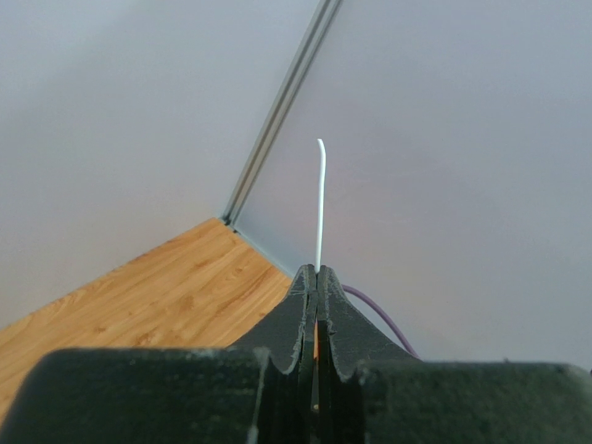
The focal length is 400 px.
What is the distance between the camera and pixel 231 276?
0.893m

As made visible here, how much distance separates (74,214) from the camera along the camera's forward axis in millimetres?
586

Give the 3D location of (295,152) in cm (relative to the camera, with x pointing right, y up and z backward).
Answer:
(0.1, 15.9, -91.5)

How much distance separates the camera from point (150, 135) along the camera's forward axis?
610 mm

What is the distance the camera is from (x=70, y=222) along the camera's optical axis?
590 millimetres

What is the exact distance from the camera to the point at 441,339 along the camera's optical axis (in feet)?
2.960

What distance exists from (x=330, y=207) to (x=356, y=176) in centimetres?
10.0

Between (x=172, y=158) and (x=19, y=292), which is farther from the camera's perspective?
(x=172, y=158)

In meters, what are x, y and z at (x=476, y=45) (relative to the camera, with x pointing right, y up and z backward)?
(0.310, 0.302, -0.667)

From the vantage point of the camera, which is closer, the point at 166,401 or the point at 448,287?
the point at 166,401

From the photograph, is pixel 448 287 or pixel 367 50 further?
pixel 448 287

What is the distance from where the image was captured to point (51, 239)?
1.902 ft

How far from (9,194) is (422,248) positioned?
28.02 inches

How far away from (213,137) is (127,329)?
1.229ft

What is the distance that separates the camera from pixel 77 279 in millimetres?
699

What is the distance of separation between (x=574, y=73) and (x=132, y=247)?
82.9cm

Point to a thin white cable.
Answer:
[320,198]

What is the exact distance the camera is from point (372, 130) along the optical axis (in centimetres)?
80.9
